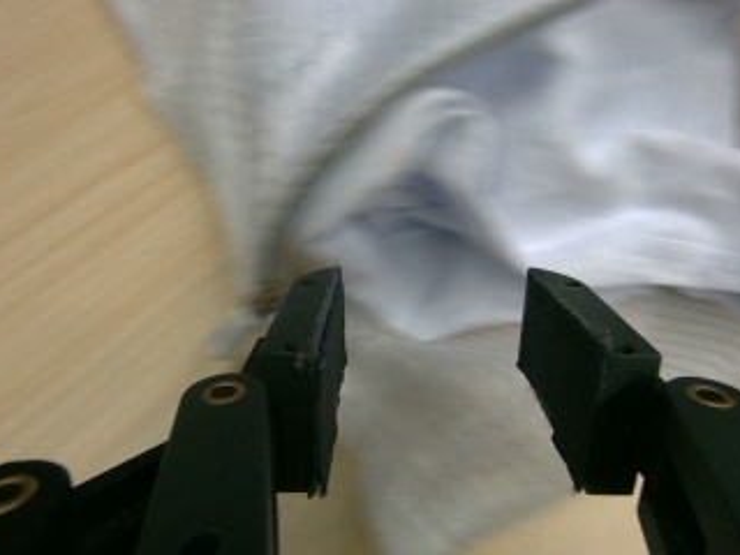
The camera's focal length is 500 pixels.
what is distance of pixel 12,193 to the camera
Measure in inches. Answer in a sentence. The depth of pixel 12,193 is 7.5 in.
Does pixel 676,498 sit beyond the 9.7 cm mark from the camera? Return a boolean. False
